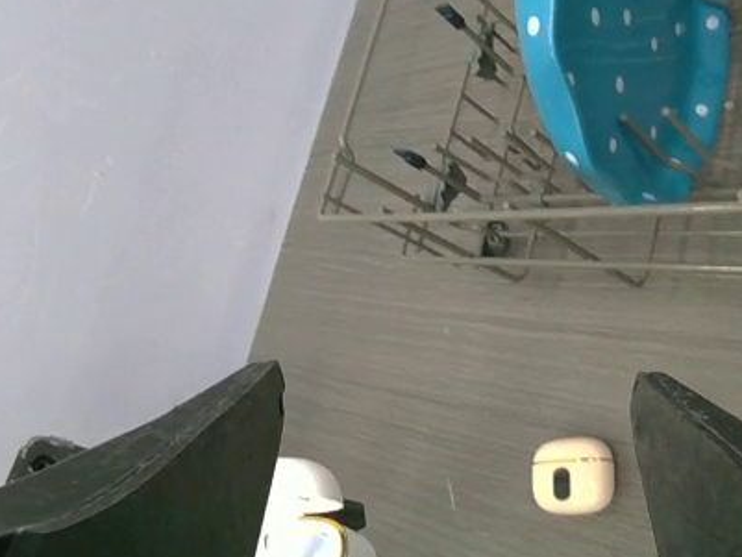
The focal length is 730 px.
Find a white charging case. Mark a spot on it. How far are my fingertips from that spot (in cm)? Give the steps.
Where the fingertips would meet: pixel (453, 390), depth ≈ 14.9 cm
White charging case: pixel (572, 470), depth ≈ 42.3 cm
Forward = object depth - fingertip depth = 42.3 - 14.9 = 27.4 cm
Right of the fingertips ≈ 6.4 cm
Down from the fingertips ≈ 8.0 cm
Distance = √(forward² + right² + down²) = √(27.4² + 6.4² + 8.0²) = 29.3 cm
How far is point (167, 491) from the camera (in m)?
0.095
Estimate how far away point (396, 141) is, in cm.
66.8
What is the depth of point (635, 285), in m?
0.457
